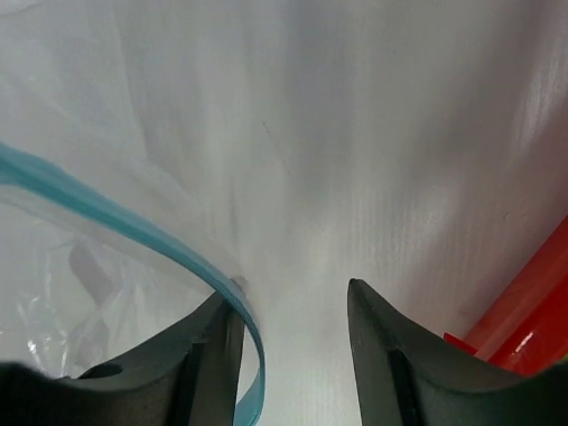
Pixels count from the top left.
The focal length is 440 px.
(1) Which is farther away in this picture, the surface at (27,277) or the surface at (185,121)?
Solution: The surface at (27,277)
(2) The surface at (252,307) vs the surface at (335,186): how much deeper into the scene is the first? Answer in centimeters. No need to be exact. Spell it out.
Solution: Five centimetres
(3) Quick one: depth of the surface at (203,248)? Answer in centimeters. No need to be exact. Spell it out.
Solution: Twenty-five centimetres
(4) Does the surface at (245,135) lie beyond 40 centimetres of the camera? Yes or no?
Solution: No
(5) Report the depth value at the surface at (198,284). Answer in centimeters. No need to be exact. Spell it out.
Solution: Twenty-five centimetres
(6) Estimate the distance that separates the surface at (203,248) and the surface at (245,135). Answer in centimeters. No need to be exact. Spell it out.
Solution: Seven centimetres
